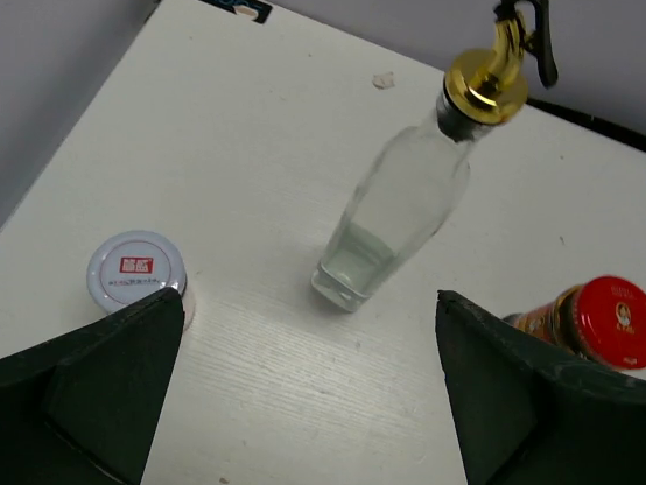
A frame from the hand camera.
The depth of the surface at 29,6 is 38 cm.
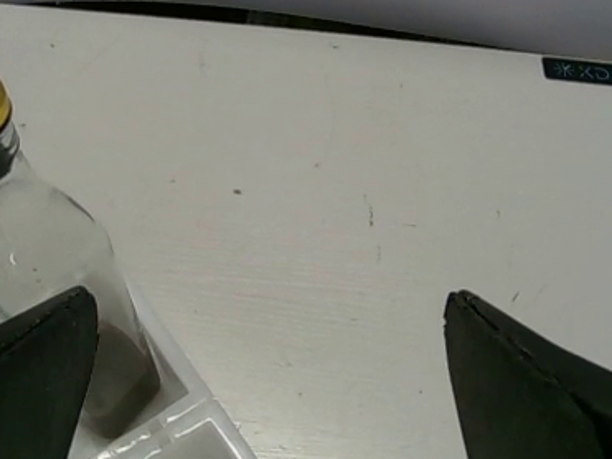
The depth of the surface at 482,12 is 65 cm.
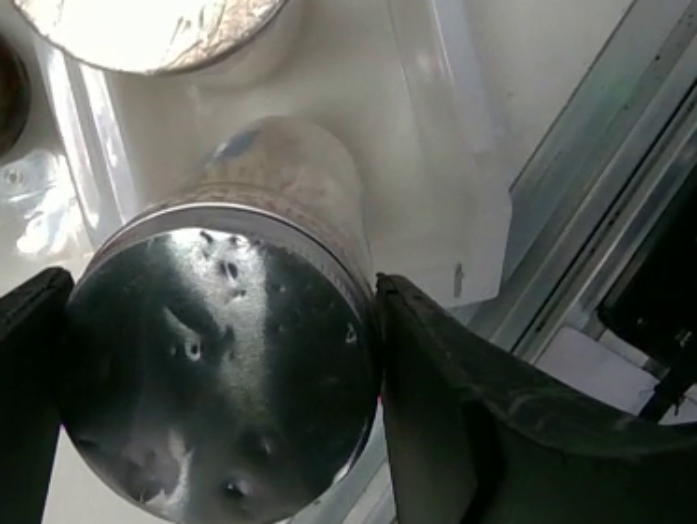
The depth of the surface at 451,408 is 9 cm.
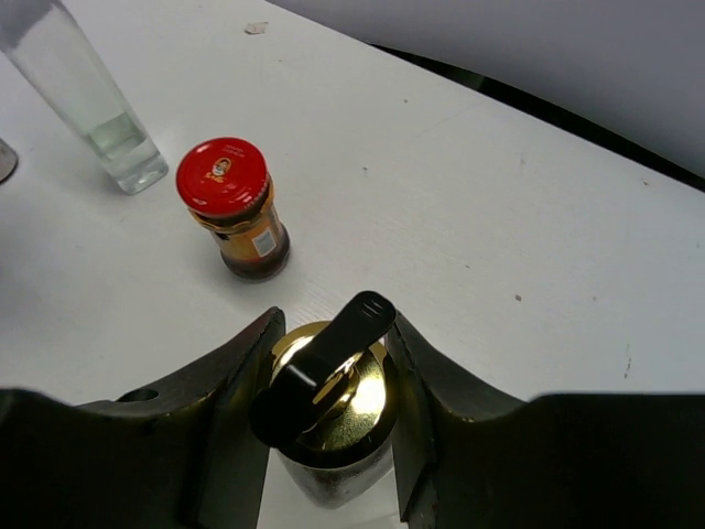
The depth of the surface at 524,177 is 47 cm.
